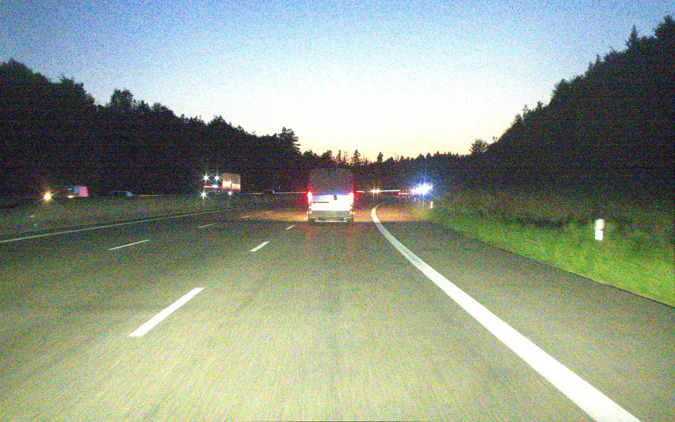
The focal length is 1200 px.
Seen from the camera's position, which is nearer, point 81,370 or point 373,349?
point 81,370

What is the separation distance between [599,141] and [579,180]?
11.3 meters

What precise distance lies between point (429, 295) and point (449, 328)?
423 cm

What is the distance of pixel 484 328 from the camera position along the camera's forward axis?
44.7 feet

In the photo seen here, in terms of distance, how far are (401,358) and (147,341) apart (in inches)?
105

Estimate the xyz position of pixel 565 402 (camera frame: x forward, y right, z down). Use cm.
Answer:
(886, 169, 143)

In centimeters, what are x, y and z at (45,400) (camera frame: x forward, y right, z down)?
(873, -210, 140)

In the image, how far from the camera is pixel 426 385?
9.55 metres

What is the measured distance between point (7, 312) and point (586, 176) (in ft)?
139

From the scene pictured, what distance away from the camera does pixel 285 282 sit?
19.7 metres

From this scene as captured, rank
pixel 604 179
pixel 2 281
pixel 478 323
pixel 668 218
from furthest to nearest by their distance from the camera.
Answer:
1. pixel 604 179
2. pixel 668 218
3. pixel 2 281
4. pixel 478 323

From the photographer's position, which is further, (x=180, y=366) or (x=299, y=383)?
(x=180, y=366)

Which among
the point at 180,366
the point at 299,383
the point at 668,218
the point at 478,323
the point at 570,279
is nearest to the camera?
the point at 299,383

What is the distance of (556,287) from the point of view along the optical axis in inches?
761

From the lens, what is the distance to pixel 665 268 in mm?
18321

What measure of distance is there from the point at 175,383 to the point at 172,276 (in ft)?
37.6

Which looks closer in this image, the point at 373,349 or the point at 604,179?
the point at 373,349

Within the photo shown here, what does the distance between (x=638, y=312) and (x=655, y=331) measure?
2084 millimetres

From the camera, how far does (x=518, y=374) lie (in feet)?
33.4

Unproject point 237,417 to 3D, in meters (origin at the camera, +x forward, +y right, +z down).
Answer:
(8.13, -0.66, 1.41)

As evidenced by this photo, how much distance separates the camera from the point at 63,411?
27.2ft

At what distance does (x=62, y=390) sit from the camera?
922 cm

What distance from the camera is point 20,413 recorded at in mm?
8229
